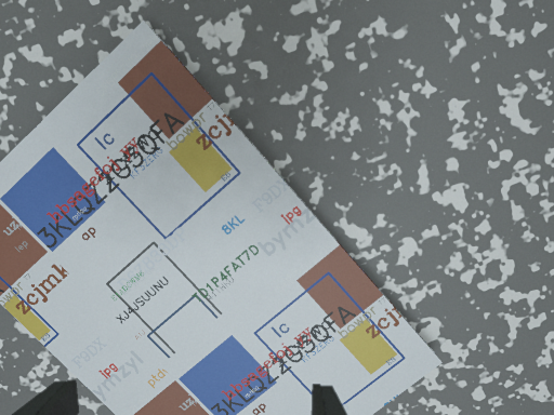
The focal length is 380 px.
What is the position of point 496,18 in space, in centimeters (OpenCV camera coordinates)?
(10.0, -8.6, 17.0)

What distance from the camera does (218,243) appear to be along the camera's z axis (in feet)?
0.586

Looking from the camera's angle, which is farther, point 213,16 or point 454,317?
point 454,317

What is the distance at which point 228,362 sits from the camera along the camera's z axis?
18.8 cm

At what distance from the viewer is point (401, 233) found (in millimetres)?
187

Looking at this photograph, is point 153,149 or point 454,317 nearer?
point 153,149

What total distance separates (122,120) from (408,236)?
5.78 inches

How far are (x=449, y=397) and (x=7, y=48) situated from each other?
0.282 metres

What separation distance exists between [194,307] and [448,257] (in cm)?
12.9

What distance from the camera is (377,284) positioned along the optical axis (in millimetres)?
191

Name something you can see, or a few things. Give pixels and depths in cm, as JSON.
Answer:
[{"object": "book", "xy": [185, 258], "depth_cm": 18.0}]

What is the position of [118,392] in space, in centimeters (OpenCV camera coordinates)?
(-8.1, 9.5, 19.2)

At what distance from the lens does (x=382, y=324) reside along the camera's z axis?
184mm

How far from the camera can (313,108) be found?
0.178m

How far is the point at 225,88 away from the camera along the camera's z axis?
177 mm

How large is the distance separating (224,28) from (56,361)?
0.192m

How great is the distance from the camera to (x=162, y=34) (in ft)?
0.569
